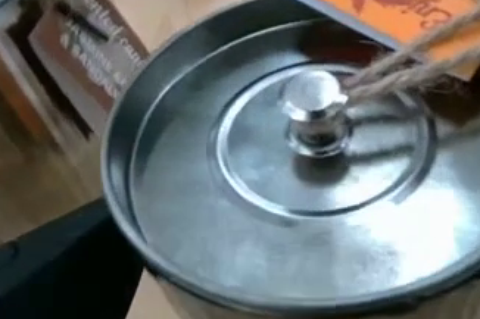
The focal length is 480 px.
(1) For this image, determine the depth of the lidded metal tin at (318, 184). Report lengths in m. A rough figure will do. Answer in JSON.
Solution: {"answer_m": 0.08}
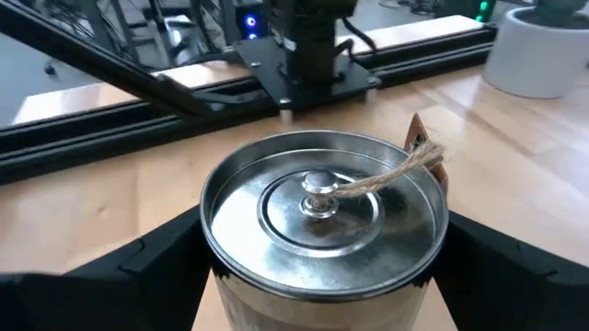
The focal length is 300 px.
(2) For this image, determine the depth of the tin at (324, 216). Report lengths in m. A rough figure will do. Answer in JSON.
Solution: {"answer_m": 0.09}
